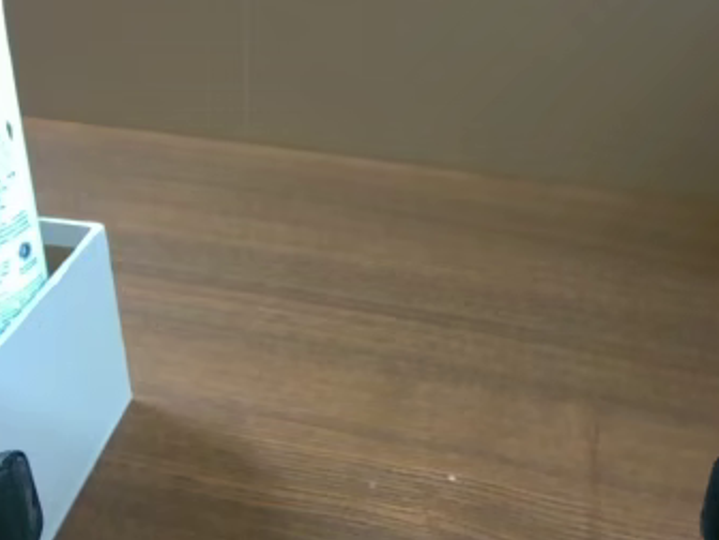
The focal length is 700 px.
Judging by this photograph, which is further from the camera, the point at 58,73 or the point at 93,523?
the point at 58,73

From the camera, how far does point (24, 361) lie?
0.837 feet

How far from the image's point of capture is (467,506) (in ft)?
1.03

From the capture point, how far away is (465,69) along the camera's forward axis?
1.825 ft

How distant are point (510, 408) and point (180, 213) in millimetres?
293

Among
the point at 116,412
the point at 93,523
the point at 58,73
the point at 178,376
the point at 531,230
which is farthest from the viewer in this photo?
the point at 58,73

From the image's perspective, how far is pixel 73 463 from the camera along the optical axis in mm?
308

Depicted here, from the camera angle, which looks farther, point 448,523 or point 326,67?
point 326,67

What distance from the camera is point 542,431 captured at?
356mm

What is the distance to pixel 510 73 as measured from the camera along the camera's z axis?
0.55 metres

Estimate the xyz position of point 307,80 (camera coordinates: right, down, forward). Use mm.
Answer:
(-44, -162, 589)

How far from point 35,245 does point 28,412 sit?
6.3 cm

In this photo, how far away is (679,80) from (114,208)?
0.45 m

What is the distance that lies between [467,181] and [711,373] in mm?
265

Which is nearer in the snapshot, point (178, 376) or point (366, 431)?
point (366, 431)

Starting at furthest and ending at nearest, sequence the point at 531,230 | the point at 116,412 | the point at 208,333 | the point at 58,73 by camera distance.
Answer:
1. the point at 58,73
2. the point at 531,230
3. the point at 208,333
4. the point at 116,412

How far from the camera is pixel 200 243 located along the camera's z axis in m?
0.50

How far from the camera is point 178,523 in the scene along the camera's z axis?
30.3 centimetres

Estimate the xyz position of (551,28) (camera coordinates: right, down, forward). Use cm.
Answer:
(14.9, -18.7, 52.4)

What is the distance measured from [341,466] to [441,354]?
0.10 m

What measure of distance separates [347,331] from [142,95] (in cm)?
34.3

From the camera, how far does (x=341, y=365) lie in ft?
1.29

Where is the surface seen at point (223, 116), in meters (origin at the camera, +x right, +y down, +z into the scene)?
(-0.121, -0.138, 0.624)
